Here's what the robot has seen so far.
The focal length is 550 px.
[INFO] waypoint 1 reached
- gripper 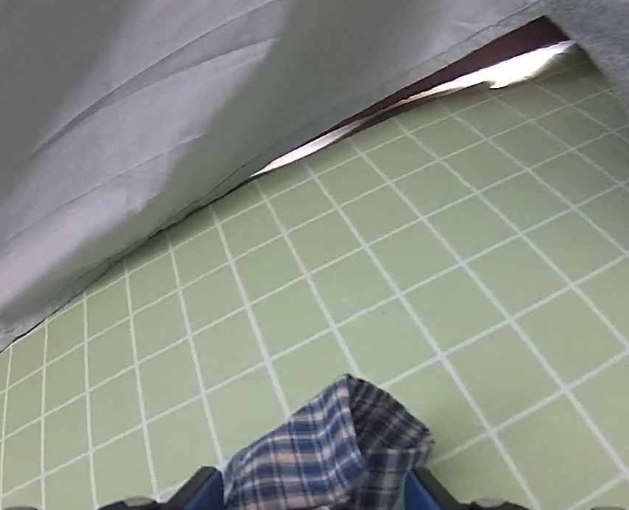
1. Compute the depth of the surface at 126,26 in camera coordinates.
31.7cm
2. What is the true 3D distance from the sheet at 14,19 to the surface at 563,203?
34.9cm
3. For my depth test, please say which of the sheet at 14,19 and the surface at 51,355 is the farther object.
the surface at 51,355
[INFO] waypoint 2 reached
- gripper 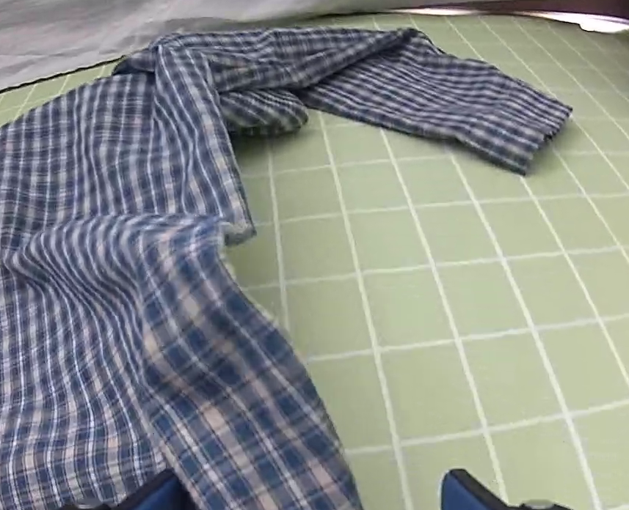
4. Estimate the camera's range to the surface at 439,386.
22.3cm
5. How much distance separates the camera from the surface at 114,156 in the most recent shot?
27.1cm
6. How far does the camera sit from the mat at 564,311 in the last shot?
24.9cm
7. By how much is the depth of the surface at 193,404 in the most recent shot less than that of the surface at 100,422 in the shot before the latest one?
13.8cm
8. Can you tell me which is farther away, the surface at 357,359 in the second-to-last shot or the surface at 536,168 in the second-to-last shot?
the surface at 536,168 in the second-to-last shot
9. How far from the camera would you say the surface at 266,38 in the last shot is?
39.5cm
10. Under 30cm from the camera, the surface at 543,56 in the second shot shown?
no
